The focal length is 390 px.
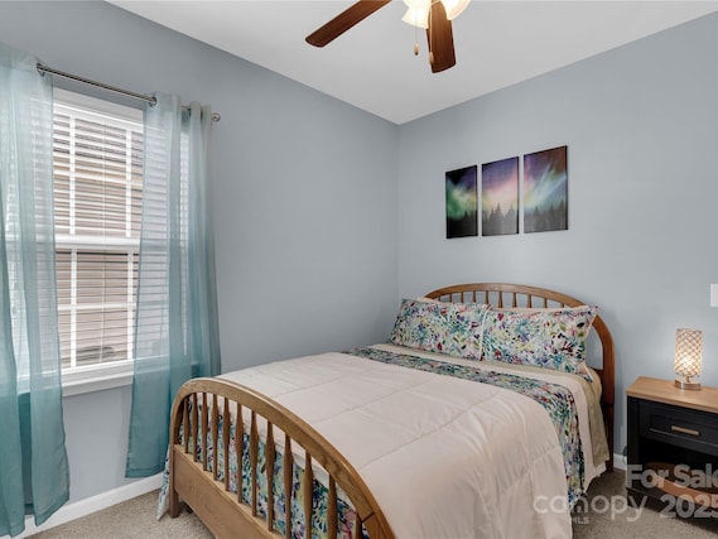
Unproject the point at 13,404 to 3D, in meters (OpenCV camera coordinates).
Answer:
(-1.47, 0.57, 1.64)

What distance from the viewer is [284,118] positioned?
286 cm

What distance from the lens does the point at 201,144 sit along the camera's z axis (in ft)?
7.44

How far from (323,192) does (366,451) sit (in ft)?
7.42

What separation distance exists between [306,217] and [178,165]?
1055mm

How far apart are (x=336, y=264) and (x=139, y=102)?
1.74m

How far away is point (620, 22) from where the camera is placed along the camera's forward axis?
7.32 ft

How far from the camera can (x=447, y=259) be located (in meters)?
3.39

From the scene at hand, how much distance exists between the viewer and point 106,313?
206 centimetres

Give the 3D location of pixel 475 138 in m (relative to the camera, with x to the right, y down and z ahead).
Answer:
(0.93, -1.06, 3.18)

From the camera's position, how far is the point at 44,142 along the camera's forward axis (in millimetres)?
1765

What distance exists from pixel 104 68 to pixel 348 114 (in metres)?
1.83

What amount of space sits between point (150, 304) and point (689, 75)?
3.26 metres

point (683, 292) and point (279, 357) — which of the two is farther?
point (279, 357)

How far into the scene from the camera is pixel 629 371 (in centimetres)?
246

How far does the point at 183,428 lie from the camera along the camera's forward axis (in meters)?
1.87

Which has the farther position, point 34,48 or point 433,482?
point 34,48

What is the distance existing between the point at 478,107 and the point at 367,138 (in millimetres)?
955

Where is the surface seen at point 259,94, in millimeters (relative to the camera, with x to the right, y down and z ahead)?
(-695, -1217, 2706)

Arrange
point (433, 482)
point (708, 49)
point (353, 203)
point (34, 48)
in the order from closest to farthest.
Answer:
1. point (433, 482)
2. point (34, 48)
3. point (708, 49)
4. point (353, 203)

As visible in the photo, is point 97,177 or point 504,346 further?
point 504,346

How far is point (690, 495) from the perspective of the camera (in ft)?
6.31

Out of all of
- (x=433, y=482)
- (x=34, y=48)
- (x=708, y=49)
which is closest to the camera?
(x=433, y=482)
